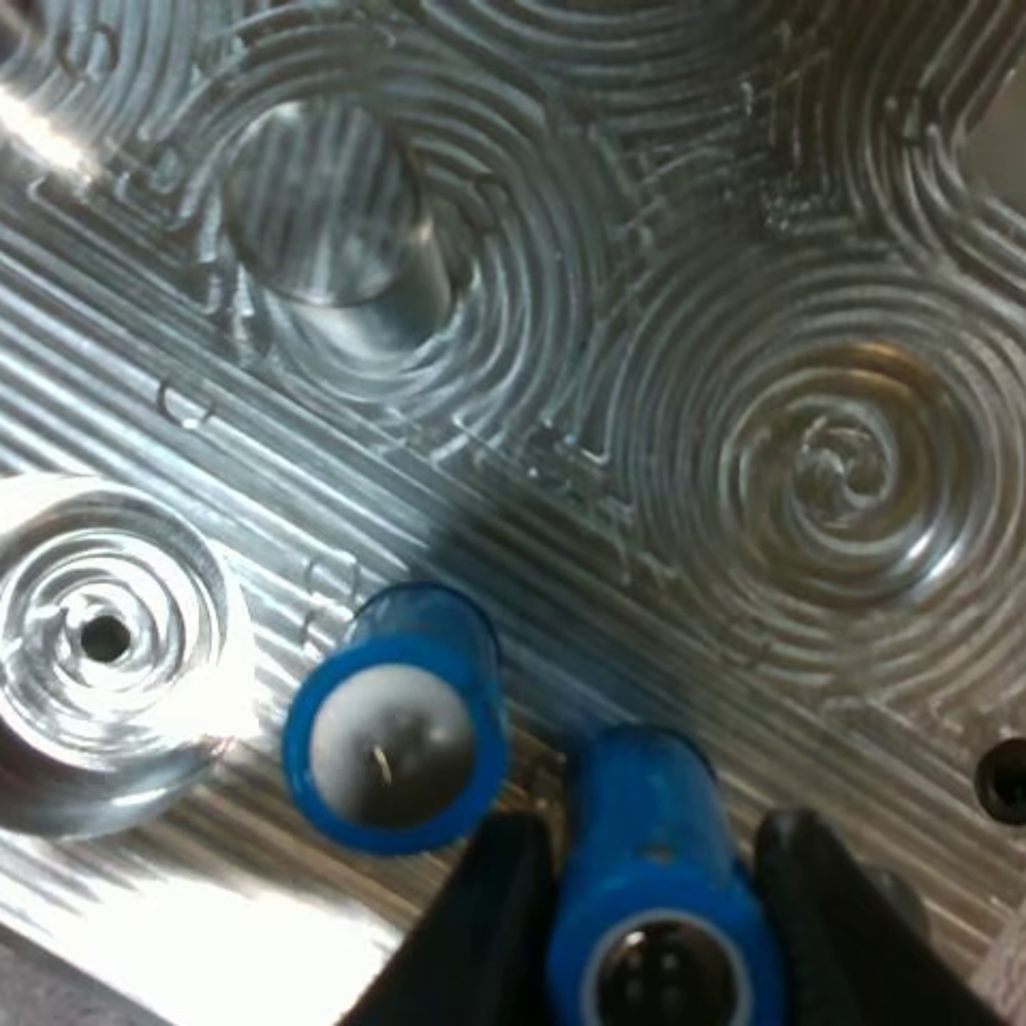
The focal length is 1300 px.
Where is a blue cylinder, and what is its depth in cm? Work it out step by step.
Position in the image: (392, 738)
Edge pixels: (287, 719), (505, 719)
Apparent size = 505 - 287 = 218 px
Physical size: about 1.8 cm
Depth = focal length * physical size / apparent size = 1300 * 1.8 / 218 = 10.7 cm
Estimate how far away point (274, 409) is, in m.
0.147
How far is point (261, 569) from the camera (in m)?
0.148
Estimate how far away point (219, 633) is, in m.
0.147
